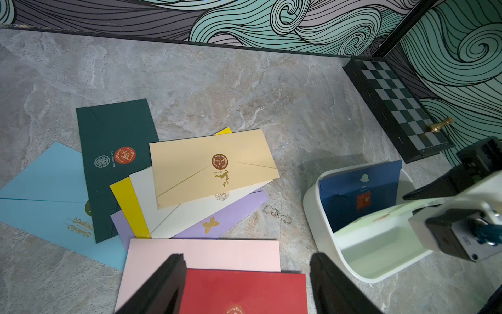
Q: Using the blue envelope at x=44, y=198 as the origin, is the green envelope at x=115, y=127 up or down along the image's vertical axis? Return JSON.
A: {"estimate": "up"}
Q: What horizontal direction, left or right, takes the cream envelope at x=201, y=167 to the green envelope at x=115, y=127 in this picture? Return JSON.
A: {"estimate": "left"}
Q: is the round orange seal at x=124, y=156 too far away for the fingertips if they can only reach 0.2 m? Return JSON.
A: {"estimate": true}
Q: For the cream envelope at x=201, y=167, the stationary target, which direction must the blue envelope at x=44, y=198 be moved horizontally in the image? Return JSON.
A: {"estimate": "right"}
